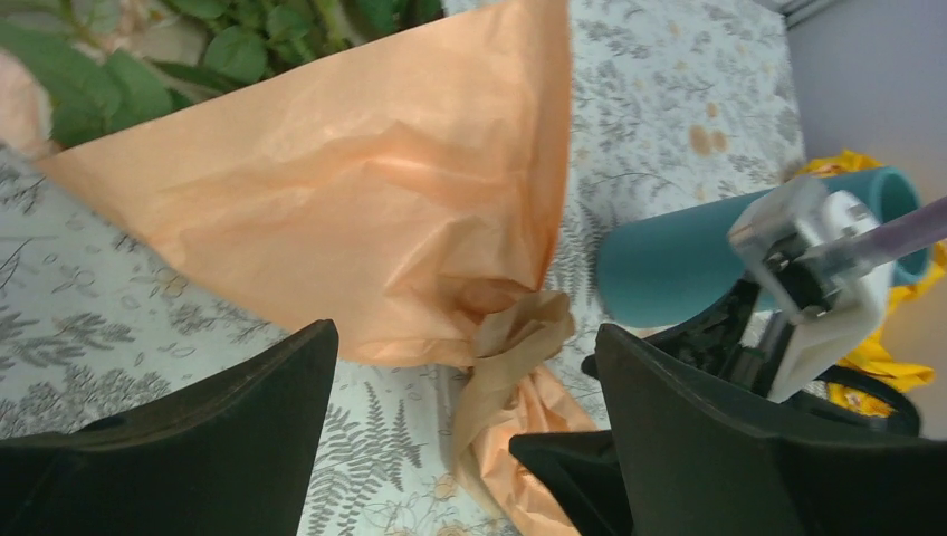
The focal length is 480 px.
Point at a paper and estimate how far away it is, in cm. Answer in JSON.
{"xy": [346, 192], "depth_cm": 27.0}
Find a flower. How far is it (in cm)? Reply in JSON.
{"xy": [445, 486], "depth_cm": 33.9}
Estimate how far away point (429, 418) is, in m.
0.34
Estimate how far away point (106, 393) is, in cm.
25.2
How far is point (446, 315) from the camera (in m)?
0.29
